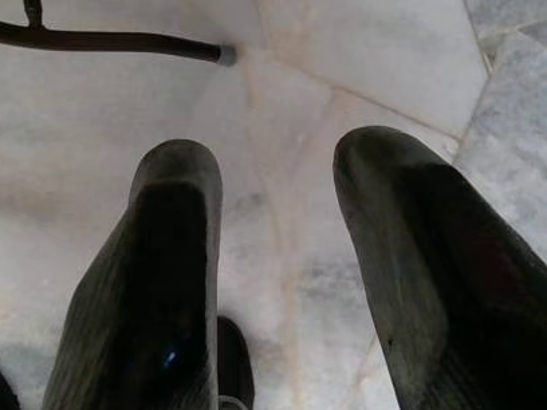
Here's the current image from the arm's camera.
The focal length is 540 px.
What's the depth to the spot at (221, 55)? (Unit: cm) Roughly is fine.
64 centimeters.

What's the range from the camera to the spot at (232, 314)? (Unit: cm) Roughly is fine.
65 centimeters.

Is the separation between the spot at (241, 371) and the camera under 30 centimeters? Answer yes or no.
No.

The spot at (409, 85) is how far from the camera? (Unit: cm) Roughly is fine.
68 centimeters.

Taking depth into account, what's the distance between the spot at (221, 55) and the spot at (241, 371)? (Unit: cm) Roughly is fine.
37 centimeters.

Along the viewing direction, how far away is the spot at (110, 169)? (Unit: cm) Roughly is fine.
64 centimeters.

